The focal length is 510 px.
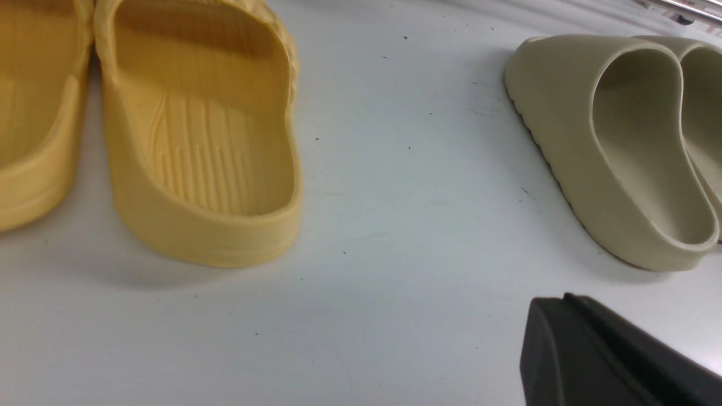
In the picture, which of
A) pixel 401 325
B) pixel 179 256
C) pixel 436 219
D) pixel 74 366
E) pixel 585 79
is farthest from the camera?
pixel 585 79

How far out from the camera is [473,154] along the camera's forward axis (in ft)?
1.143

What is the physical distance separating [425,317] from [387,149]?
0.389 feet

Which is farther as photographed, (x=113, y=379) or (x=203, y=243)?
(x=203, y=243)

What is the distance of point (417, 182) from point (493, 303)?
86 millimetres

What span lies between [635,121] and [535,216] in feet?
0.447

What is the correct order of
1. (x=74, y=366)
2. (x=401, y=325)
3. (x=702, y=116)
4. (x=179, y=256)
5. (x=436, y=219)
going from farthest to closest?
(x=702, y=116) > (x=436, y=219) > (x=401, y=325) > (x=179, y=256) > (x=74, y=366)

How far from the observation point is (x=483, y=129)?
0.373 m

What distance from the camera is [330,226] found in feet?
0.857

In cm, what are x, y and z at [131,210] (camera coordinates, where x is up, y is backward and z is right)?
(0.0, -20.1, -9.1)

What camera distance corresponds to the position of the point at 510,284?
277mm

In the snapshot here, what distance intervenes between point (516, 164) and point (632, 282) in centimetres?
10.4

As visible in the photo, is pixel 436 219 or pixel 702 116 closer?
pixel 436 219

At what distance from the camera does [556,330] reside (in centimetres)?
10.0

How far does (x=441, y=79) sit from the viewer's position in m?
0.403

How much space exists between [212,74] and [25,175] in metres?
0.123

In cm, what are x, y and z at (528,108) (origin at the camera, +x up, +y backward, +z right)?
(7.7, -38.9, 12.6)

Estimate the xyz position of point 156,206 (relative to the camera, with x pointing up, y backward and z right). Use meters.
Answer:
(0.001, -0.197, -0.080)

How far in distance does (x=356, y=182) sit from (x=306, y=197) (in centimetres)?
3.5

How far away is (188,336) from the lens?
0.199 m

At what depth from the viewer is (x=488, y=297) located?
0.872 feet

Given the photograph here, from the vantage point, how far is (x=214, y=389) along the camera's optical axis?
189 millimetres

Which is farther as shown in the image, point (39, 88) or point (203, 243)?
point (39, 88)
